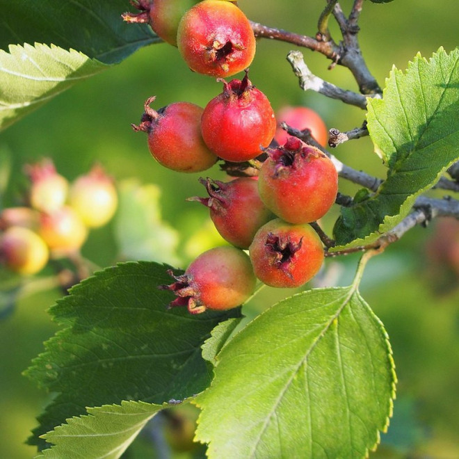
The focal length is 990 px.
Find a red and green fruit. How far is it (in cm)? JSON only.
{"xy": [214, 281], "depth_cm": 19.1}
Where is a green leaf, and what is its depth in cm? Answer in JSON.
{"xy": [122, 343], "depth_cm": 20.9}
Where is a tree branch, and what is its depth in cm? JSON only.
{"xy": [328, 51], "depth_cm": 21.3}
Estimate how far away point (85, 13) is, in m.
0.22
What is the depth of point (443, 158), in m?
0.19
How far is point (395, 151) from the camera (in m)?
0.20
